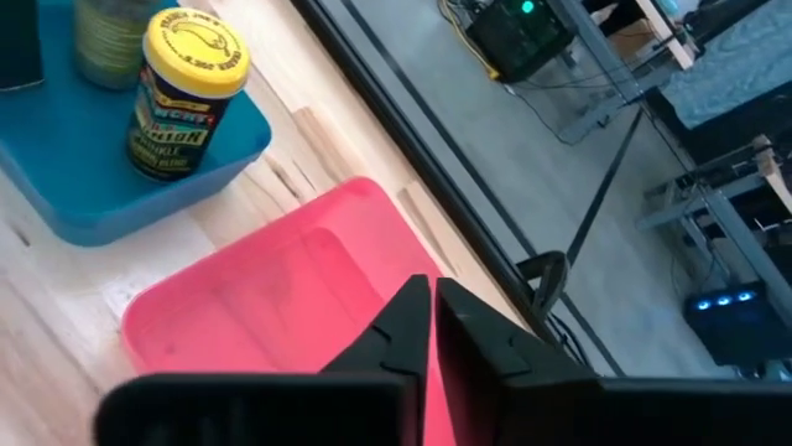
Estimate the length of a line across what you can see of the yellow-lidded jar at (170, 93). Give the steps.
Actual size ≈ 4.7 cm
Edges: (139, 88), (228, 103)
Size in the image = √((228 − 139)² + (103 − 88)²) = 90 px
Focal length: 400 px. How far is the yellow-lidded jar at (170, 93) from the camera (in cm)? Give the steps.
Depth = focal length × actual size ÷ size in the image = 400 × 4.7 ÷ 90 = 20.9 cm
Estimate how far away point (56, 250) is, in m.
0.226
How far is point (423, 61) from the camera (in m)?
2.223
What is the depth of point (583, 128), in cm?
275.6
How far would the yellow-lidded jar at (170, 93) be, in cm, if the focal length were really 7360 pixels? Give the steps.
Depth = focal length × actual size ÷ size in the image = 7360 × 4.7 ÷ 90 = 384.4 cm
